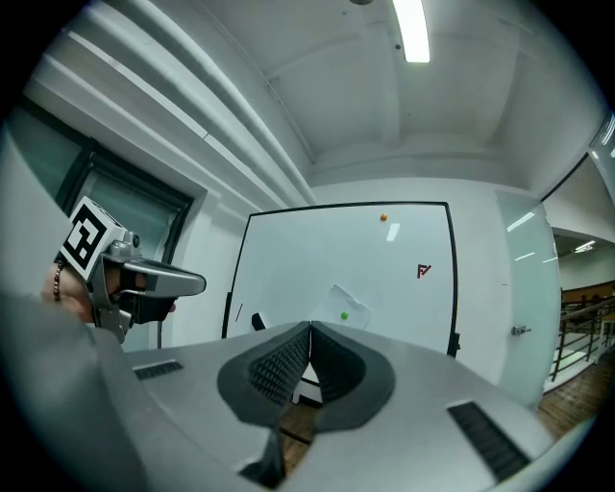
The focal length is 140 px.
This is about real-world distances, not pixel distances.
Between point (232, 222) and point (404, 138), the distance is 2.44 m.
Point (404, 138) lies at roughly 1.57 m from the camera.
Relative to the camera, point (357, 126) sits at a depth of 1.59 m.
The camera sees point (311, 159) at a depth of 2.01 m.
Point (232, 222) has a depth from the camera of 1.02 m.
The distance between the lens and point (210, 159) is 0.81 m.
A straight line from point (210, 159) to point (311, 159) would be 1.58 m long.
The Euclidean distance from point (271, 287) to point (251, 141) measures 0.91 m.
